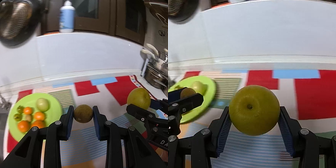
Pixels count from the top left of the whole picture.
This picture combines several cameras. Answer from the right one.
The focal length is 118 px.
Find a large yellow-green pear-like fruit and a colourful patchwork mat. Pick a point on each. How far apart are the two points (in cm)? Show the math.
Large yellow-green pear-like fruit: at (254, 110), depth ≈ 9.0 cm
Colourful patchwork mat: at (319, 97), depth ≈ 29.1 cm
Offset across the image ≈ 18.6 cm
Depth offset = 29.1 − 9.0 = 20.1 cm
Total distance = √(offset across the image² + depth offset²) = √(18.6² + 20.1²) = 27.4 cm
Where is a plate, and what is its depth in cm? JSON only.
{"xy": [210, 88], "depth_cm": 35.6}
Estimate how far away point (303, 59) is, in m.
0.374
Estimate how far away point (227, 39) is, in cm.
38.9
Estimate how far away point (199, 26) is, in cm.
37.0
